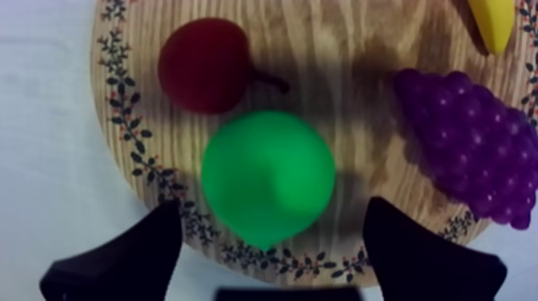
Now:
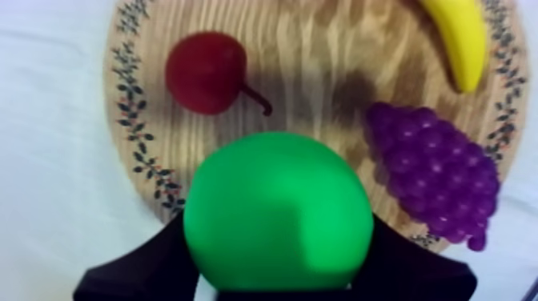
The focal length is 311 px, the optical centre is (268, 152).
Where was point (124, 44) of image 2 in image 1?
[111, 33]
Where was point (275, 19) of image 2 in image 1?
out of view
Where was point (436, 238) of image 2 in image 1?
[475, 220]
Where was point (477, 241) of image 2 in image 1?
[522, 220]
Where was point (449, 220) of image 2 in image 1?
[494, 198]
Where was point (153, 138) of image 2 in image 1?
[151, 134]
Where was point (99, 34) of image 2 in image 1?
[83, 27]
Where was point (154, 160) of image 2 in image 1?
[154, 160]
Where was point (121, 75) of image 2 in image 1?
[110, 68]
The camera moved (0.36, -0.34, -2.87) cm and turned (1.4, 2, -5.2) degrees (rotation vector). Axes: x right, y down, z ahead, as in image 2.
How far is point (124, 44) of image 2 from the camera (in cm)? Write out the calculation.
Match in image 1: (111, 33)
Lens distortion: too large to triangulate
Depth: about 19.3 cm
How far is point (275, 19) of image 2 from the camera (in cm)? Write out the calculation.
Match in image 1: out of view, so can't triangulate
Depth: about 19.5 cm
